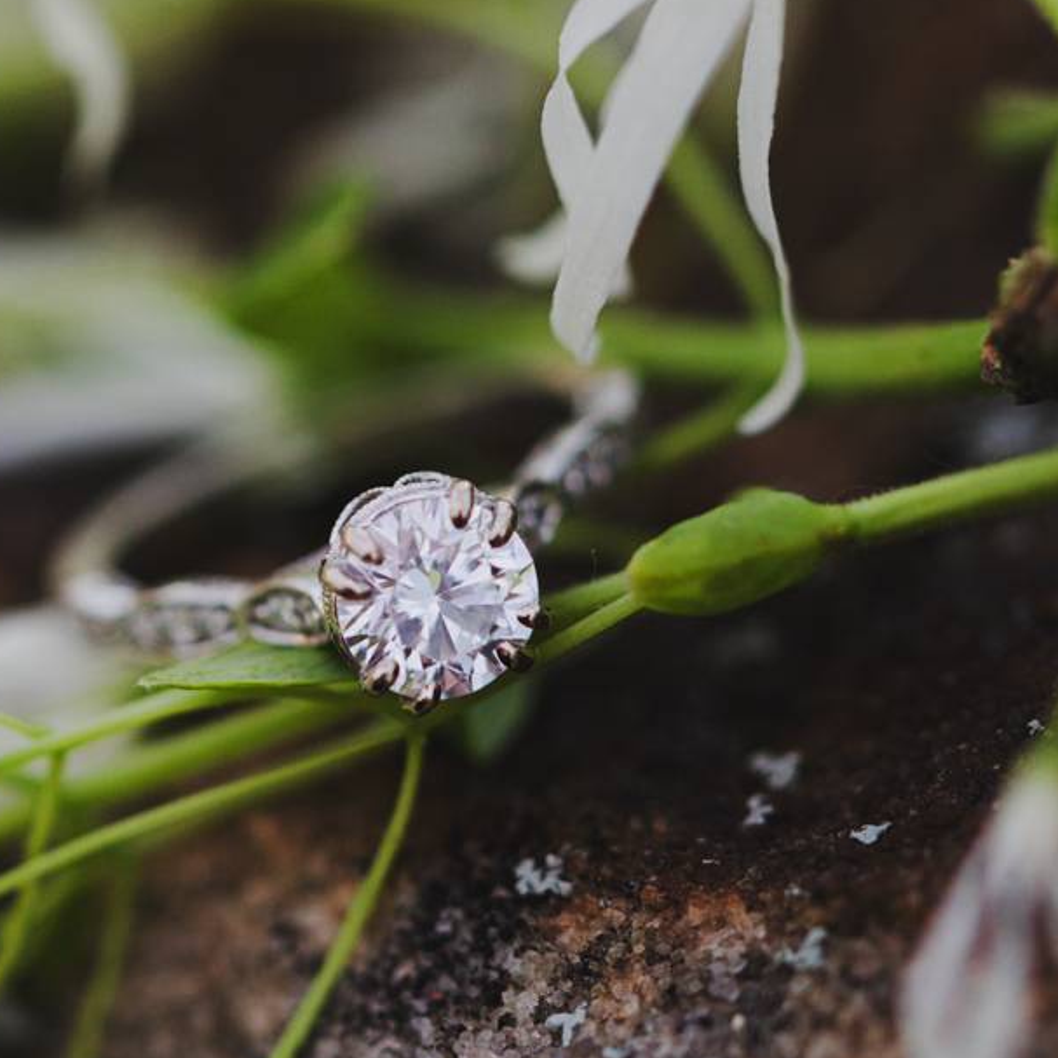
For the engagement ring versus the spot at <114, 429>, the deeper object is the spot at <114, 429>.
Behind the white fringe tree blossom at <997, 1015>, at a greater camera distance, sits the green stem at <710, 342>, by 2.6 cm.
Out of the spot at <670, 997> and the spot at <515, 394>, closest to the camera is the spot at <670, 997>.
The image puts the spot at <628, 985> at a depth of 6.8 cm.
The prong setting has a depth from the camera of 6.8 cm.
